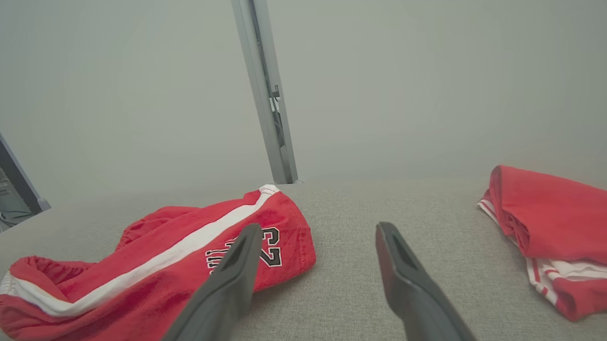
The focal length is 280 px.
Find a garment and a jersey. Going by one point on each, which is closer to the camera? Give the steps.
Garment: at (137, 288), depth ≈ 21.6 cm
Jersey: at (574, 230), depth ≈ 24.3 cm
Comparison: 21.6 < 24.3
Closer: garment
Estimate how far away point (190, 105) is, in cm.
75.5
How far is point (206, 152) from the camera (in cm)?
81.5
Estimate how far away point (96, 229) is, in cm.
42.8
